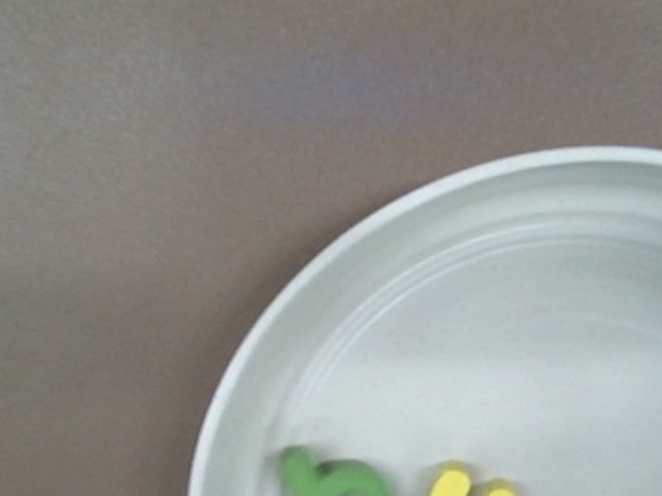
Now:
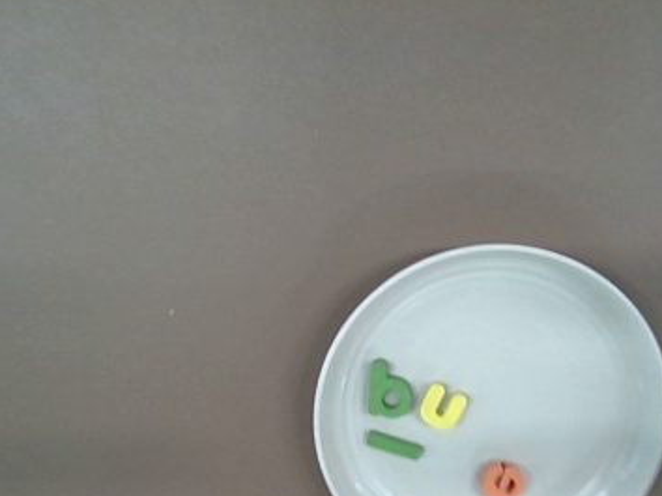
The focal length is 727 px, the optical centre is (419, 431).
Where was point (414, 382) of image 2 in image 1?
[403, 469]
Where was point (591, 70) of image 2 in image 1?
out of view
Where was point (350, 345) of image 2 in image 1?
[260, 401]
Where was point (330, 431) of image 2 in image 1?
out of view
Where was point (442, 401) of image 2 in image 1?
out of view
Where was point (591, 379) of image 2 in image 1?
out of view
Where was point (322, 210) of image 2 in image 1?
[176, 110]
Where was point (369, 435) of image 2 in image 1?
out of view
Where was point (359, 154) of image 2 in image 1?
out of view
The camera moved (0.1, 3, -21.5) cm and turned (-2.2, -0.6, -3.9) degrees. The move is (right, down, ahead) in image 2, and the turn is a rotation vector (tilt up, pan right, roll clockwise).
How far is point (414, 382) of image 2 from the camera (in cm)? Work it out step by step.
Same point in image 1: (403, 469)
Lens distortion: small
Without the rotation = (403, 469) rotated by (2.2, 0.6, 3.9) degrees = (409, 440)
Parallax in y = 440 − 382 = 58 px
Pixels from centre = 440 − 431 = 9 px
Depth = (focal length × move down − pixels from centre × move ahead) / parallax = (727 × 3 − 9 × (-21.5)) / 58 = (2181 − (-193.5)) / 58 = 2374.5 / 58 = 40.9 cm
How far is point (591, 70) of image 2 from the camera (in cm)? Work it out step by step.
Same point in image 1: out of view, so can't triangulate
Depth by eye ≈ 36.4 cm
